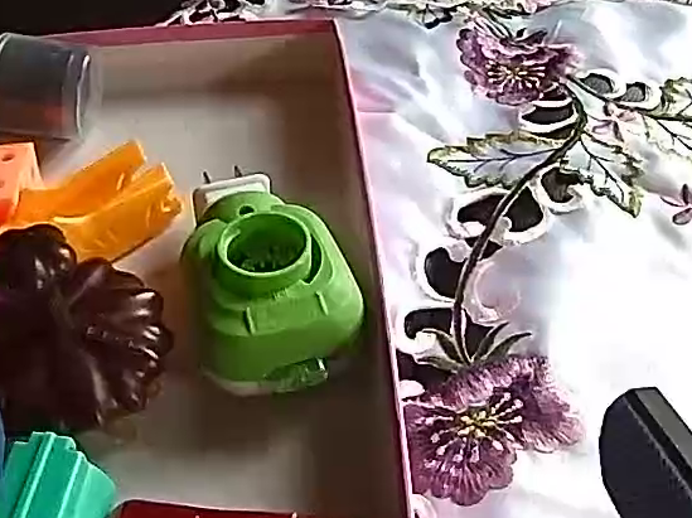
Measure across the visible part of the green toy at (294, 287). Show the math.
Actual size ≈ 4.8 cm
Edges: (191, 299), (356, 281)
Size in the image = √((356 − 191)² + (299 − 281)²) = 166 px
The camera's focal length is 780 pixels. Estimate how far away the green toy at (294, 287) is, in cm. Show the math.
Depth = focal length × actual size / size in the image = 780 × 4.8 / 166 = 22.6 cm
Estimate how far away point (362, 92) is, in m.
0.35
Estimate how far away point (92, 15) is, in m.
0.43
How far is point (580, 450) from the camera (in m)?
0.21
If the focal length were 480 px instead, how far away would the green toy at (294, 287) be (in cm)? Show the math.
Depth = focal length × actual size / size in the image = 480 × 4.8 / 166 = 13.9 cm
